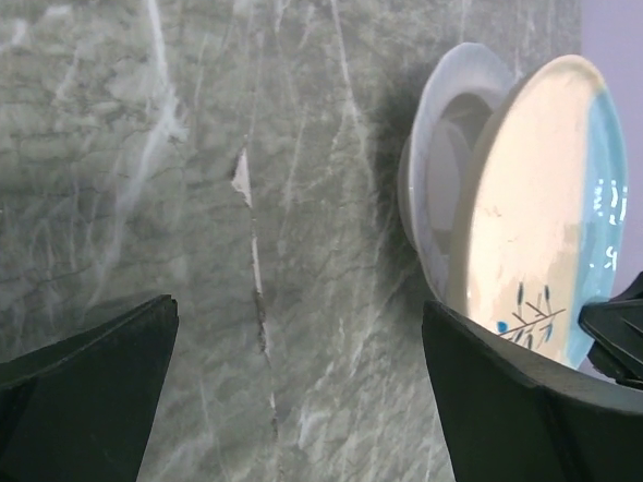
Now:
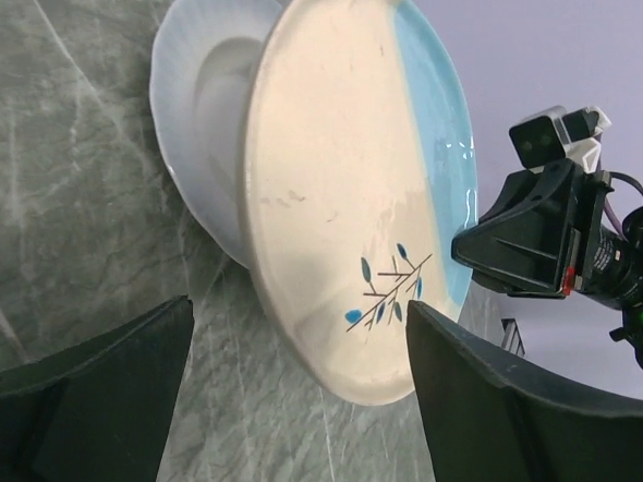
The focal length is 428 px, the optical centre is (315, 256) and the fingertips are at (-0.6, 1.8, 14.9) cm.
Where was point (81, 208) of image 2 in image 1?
[323, 206]
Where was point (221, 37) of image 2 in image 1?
[463, 87]
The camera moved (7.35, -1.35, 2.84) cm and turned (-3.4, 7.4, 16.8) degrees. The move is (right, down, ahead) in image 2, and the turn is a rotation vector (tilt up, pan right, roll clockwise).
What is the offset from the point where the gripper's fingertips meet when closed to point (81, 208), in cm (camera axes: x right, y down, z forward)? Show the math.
Same point in image 1: (323, 206)
Lens distortion: small
Without the rotation = (323, 206) rotated by (3.4, -7.4, -16.8) degrees = (249, 188)
Parallax in x = 249 − 81 = 168 px
Pixels from centre = 249 − 315 = -66 px
Depth = (focal length × move right − pixels from centre × move ahead) / parallax = (428 × 7.35 − (-66) × 2.84) / 168 = (3145.8 − (-187.44)) / 168 = 3333.24 / 168 = 19.8 cm
Right of the camera = (x − centre x) × depth / focal length = (81 − 315) × 19.8 / 428 = -10.8 cm
Down from the camera = (y − centre y) × depth / focal length = (208 − 256) × 19.8 / 428 = -2.2 cm
Offset = (right, down, depth) − fingertips = (-10.8, -2.2, 19.8) − (-0.6, 1.8, 14.9) = (-10.2, -4.0, 4.9) cm
Between the fingers? no
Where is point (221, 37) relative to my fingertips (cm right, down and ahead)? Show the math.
Same point in image 1: (463, 87)
Lens distortion: small
Without the rotation = (463, 87) rotated by (3.4, -7.4, -16.8) degrees = (349, 34)
Parallax in x = 349 − 221 = 128 px
Pixels from centre = 349 − 315 = 34 px
Depth = (focal length × move right − pixels from centre × move ahead) / parallax = (428 × 7.35 − 34 × 2.84) / 128 = (3145.8 − 96.56) / 128 = 3049.24 / 128 = 23.8 cm
Right of the camera = (x − centre x) × depth / focal length = (221 − 315) × 23.8 / 428 = -5.2 cm
Down from the camera = (y − centre y) × depth / focal length = (37 − 256) × 23.8 / 428 = -12.2 cm
Offset = (right, down, depth) − fingertips = (-5.2, -12.2, 23.8) − (-0.6, 1.8, 14.9) = (-4.6, -14.0, 8.9) cm
Between the fingers? no
